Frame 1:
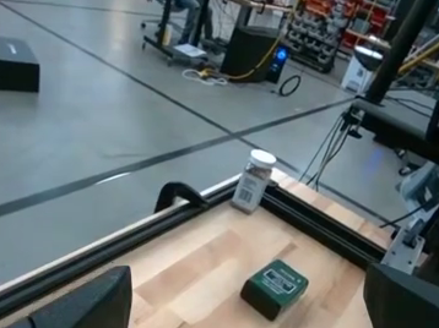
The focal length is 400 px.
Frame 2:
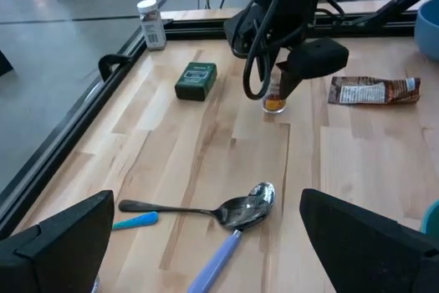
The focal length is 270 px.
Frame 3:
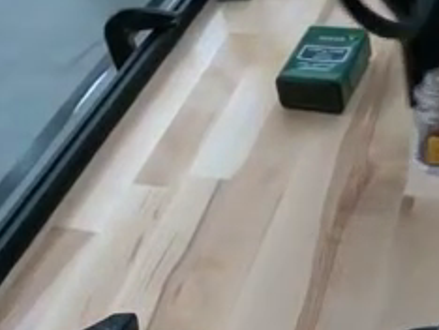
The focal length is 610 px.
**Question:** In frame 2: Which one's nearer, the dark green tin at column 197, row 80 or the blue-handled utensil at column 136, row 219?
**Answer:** the blue-handled utensil

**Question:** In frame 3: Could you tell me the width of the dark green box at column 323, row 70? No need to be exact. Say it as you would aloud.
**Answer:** sixty-five millimetres

